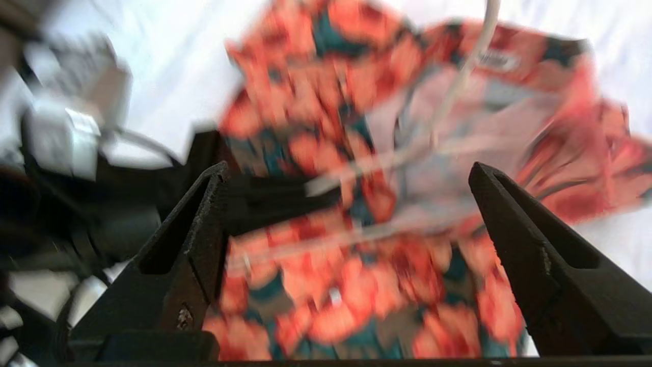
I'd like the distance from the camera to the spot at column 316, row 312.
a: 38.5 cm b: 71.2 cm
a

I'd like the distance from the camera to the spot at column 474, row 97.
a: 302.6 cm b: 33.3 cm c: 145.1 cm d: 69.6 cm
b

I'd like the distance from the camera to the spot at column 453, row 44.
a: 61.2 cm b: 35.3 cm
b

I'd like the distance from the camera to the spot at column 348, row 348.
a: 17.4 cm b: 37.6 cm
b

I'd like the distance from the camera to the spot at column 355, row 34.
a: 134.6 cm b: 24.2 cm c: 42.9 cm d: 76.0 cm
c

